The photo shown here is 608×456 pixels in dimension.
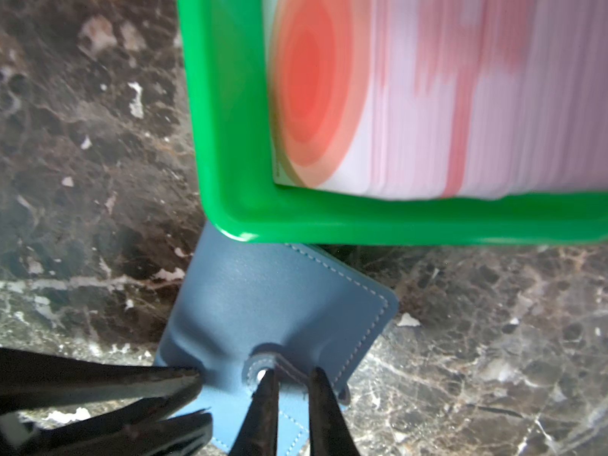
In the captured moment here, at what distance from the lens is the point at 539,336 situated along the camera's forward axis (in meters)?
0.104

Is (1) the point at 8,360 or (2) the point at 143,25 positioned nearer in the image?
(1) the point at 8,360

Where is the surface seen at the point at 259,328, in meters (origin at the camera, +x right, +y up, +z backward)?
(-0.017, -0.036, -0.097)

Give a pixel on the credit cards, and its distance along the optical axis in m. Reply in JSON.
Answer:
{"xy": [443, 98], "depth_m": 0.048}

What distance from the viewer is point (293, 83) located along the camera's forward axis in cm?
7.3

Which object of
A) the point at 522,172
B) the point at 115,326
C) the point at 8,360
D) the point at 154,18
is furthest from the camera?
the point at 115,326

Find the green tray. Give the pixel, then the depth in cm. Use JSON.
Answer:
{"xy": [229, 119], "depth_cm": 6.7}

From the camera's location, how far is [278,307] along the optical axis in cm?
9.5

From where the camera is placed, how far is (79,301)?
0.126 metres

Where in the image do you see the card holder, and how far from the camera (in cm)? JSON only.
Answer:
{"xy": [273, 300], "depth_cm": 9.4}

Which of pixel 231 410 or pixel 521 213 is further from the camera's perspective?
pixel 231 410

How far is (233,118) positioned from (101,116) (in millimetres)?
77

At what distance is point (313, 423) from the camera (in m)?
0.069

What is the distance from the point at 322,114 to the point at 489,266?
8.5 centimetres

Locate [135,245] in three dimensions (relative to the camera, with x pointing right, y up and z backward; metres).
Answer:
(-0.079, -0.008, -0.116)

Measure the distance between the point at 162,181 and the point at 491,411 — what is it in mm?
170

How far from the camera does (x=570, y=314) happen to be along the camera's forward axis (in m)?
0.101

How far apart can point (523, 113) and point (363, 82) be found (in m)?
0.028

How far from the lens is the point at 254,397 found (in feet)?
0.245

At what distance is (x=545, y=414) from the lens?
11.1 cm
